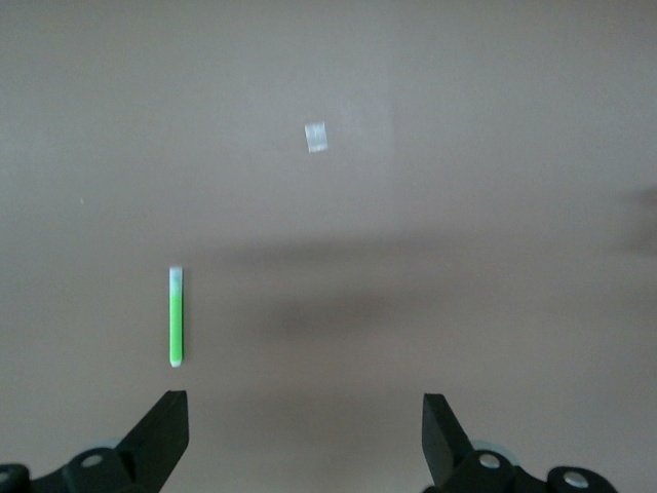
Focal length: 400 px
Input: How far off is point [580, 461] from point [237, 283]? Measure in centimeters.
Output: 54.1 cm.
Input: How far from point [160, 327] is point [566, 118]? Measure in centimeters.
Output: 57.3 cm.
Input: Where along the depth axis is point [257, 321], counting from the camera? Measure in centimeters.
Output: 52.3 cm.
